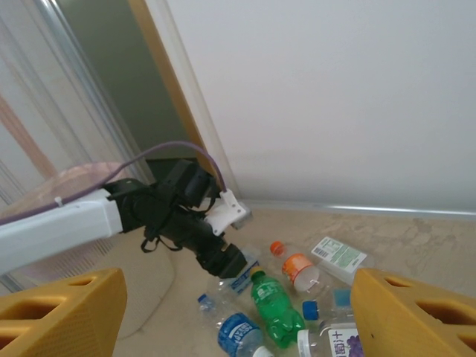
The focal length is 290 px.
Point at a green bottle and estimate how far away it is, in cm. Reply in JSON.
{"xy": [283, 320], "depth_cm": 47.6}
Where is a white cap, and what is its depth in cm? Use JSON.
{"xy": [303, 335], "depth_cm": 44.6}
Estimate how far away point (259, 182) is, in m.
0.92
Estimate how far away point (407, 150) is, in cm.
64.9
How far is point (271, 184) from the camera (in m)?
0.90
